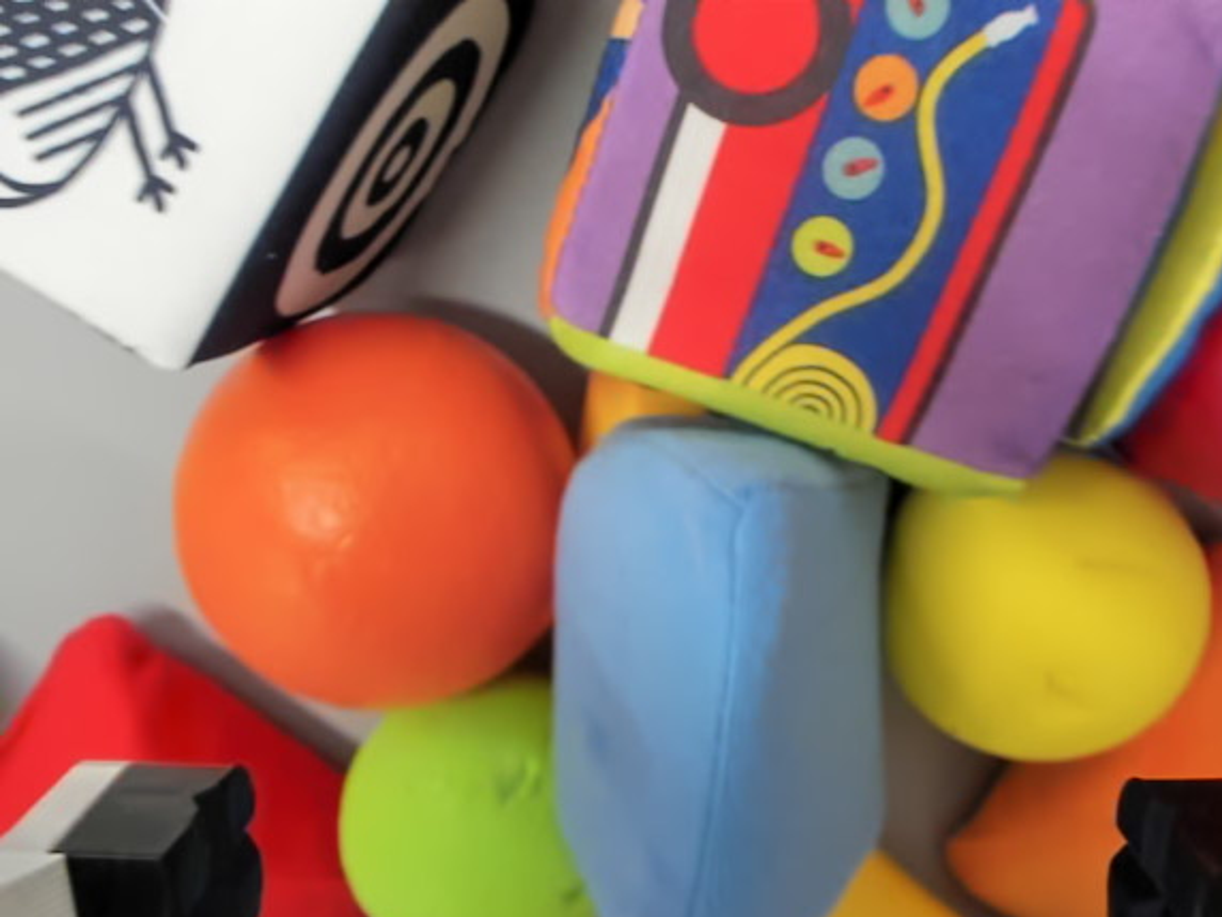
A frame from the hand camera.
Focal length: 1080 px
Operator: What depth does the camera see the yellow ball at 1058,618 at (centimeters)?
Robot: 19.1 centimetres.
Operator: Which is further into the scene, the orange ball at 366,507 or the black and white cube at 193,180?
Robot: The more distant is the orange ball.
